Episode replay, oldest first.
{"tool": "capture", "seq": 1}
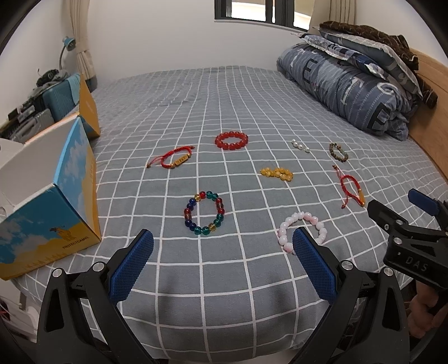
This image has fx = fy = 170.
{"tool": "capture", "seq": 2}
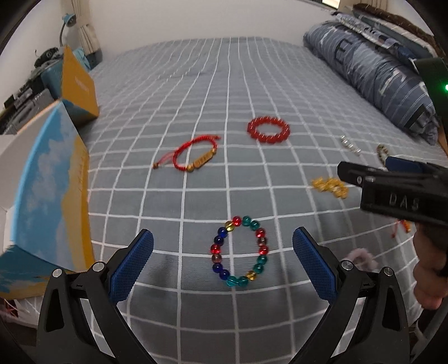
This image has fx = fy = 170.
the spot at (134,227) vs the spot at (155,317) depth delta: 5.7 cm
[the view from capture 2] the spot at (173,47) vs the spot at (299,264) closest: the spot at (299,264)
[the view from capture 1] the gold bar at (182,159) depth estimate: 30.9 cm
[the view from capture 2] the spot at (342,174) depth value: 13.2 cm
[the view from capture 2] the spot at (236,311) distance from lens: 12.0 cm
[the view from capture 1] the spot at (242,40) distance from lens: 88.9 cm
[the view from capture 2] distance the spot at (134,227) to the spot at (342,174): 22.1 cm
